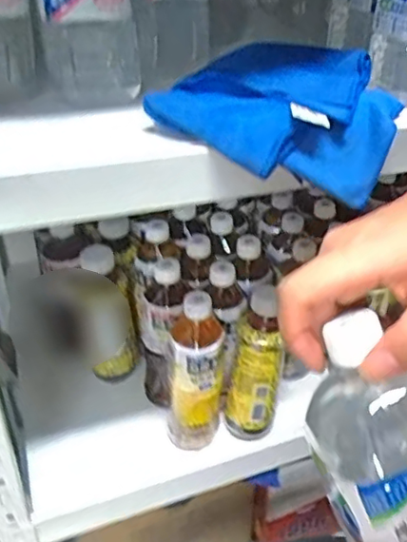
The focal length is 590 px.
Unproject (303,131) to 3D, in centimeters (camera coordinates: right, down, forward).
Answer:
(8.4, -11.6, 47.5)

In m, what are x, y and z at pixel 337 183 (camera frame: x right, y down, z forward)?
(0.116, -0.076, 0.495)

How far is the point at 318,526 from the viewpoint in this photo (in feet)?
3.181

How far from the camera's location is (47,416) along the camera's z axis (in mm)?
965

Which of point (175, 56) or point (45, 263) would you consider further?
point (45, 263)

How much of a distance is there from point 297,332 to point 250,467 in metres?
0.511

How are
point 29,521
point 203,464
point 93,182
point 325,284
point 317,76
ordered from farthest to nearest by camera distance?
point 203,464
point 29,521
point 317,76
point 93,182
point 325,284

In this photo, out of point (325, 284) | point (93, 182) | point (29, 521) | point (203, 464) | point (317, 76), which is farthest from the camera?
point (203, 464)

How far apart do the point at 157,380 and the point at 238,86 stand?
0.403 meters

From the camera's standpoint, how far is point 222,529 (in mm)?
904

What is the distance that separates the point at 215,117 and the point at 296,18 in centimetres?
40.7

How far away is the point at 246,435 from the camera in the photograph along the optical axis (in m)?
0.755

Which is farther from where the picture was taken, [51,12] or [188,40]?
[188,40]

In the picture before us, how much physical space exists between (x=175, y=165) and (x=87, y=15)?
149 millimetres

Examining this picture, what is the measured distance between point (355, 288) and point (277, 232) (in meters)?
0.570

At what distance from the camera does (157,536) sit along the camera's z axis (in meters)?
0.882

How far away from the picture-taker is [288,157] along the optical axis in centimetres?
47.3

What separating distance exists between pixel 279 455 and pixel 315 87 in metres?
0.470

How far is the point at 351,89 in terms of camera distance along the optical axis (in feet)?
1.675

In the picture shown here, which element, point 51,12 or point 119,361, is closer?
point 51,12

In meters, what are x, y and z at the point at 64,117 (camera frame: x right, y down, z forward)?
(-0.122, -0.137, 0.531)

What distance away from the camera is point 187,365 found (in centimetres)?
66.6

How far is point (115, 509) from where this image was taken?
0.712m
